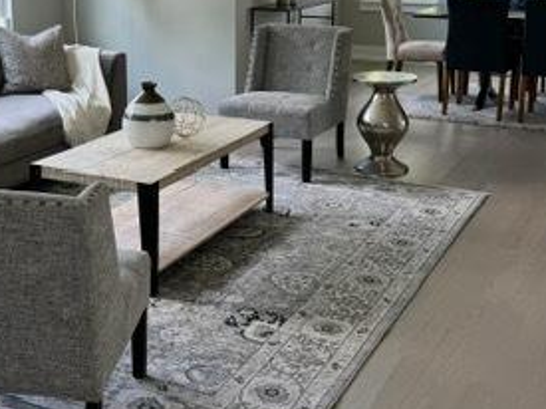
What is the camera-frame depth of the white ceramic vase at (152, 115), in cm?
391.2
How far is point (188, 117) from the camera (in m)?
4.283
